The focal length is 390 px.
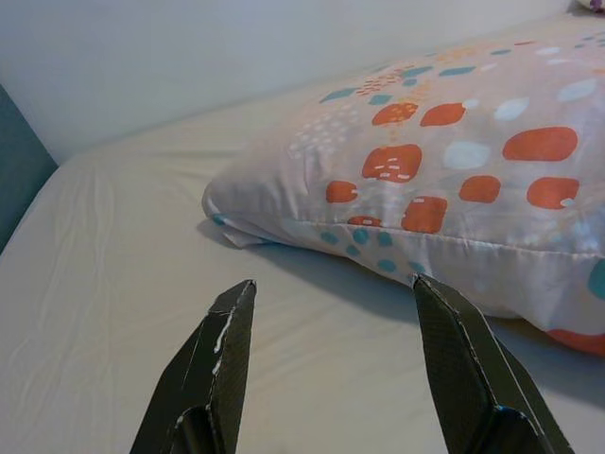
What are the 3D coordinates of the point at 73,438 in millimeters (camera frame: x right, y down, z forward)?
(-160, 146, 264)

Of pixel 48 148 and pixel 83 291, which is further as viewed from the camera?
pixel 48 148

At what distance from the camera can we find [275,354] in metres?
0.292

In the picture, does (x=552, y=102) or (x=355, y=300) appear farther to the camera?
(x=355, y=300)

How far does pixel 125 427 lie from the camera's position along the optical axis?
10.39 inches

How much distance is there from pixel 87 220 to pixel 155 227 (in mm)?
128

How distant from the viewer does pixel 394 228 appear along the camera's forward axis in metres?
0.277

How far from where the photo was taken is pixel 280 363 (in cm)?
28.5

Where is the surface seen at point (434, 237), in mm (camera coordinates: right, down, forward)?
(87, 7, 259)

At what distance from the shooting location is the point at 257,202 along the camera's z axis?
14.99 inches

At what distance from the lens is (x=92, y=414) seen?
0.909 ft

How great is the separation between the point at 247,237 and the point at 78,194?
1.198 feet

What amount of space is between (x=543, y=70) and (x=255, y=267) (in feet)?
0.947

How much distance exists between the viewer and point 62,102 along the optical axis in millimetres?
759

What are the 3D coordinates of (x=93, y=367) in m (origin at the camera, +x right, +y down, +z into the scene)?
(-0.175, 0.116, 0.315)

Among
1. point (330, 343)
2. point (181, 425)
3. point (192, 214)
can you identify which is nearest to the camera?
point (181, 425)

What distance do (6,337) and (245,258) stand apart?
0.237 meters

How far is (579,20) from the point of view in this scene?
863mm

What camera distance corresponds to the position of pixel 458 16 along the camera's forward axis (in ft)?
2.836

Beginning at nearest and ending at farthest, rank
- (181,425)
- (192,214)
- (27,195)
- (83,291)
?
1. (181,425)
2. (83,291)
3. (192,214)
4. (27,195)

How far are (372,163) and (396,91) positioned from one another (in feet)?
0.288

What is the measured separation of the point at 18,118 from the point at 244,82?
0.438m

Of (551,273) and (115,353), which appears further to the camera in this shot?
(115,353)
